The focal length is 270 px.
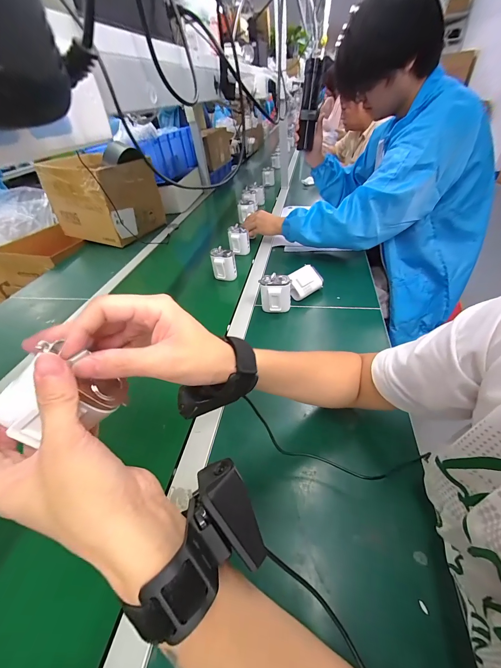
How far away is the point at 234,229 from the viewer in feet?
2.853

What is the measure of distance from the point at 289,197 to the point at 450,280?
926 mm

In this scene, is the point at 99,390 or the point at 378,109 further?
the point at 378,109

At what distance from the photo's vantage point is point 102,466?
0.158 m

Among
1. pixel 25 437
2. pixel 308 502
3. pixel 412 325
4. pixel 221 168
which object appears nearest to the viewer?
pixel 25 437

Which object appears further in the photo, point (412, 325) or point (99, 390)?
point (412, 325)

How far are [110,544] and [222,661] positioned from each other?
9.2 cm

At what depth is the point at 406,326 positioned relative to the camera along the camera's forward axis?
34.13 inches

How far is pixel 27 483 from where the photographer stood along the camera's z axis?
6.00 inches

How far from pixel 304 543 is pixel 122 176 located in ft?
3.790

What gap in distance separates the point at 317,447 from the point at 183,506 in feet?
0.659

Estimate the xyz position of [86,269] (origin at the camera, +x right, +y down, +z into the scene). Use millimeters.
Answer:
(-632, -251, 1042)

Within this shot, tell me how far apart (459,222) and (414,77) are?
0.377 meters

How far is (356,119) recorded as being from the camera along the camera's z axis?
1.409 metres

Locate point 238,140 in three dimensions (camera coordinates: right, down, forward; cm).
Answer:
(-9.5, -151.4, 210.6)

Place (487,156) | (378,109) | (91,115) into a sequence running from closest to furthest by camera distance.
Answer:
1. (91,115)
2. (487,156)
3. (378,109)

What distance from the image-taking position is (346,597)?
11.09 inches

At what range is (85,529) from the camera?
0.468 feet

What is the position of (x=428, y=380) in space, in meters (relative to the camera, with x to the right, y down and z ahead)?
(0.187, 0.049, 0.283)

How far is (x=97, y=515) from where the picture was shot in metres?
0.145

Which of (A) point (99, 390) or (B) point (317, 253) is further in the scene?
(B) point (317, 253)

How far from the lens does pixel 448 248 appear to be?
30.70 inches

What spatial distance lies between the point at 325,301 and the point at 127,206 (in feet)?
2.846
